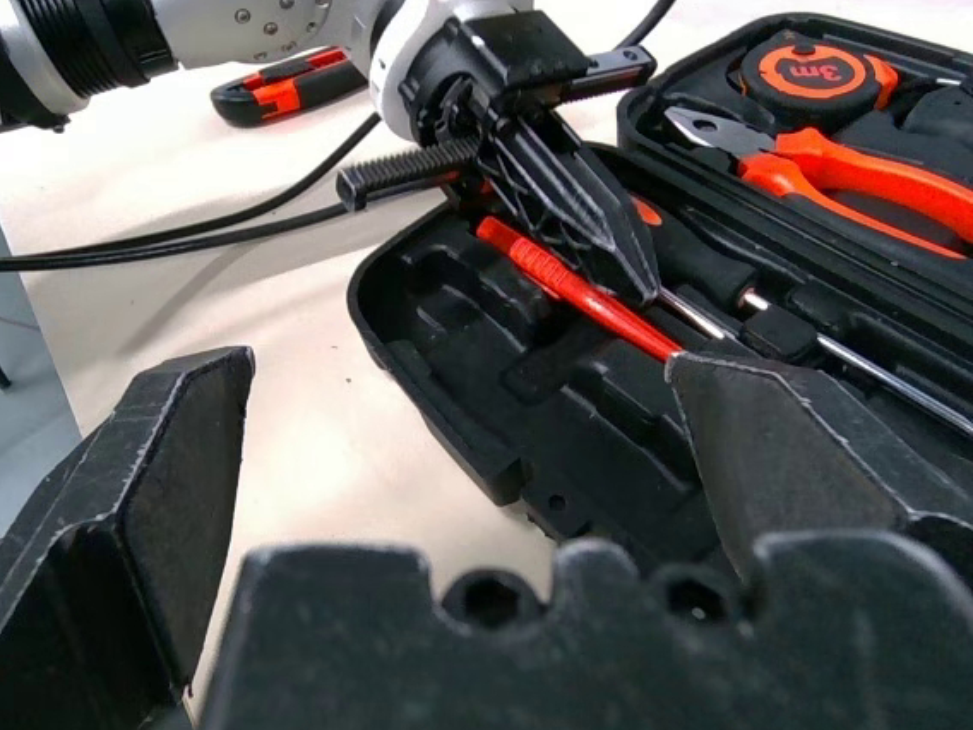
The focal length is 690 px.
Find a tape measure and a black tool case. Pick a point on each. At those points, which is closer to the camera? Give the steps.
Tape measure: pixel (823, 86), depth ≈ 29.3 cm
Black tool case: pixel (559, 417), depth ≈ 22.6 cm
Compare the depths: 22.6 < 29.3
Answer: black tool case
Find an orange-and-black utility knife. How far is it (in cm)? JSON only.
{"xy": [297, 86], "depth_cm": 37.9}
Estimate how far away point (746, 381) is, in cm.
8.1
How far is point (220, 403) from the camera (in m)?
0.085
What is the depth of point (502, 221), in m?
0.263
